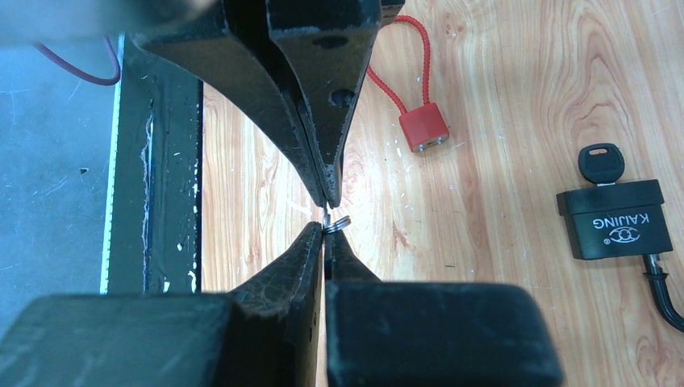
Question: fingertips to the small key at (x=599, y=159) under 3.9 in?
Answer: No

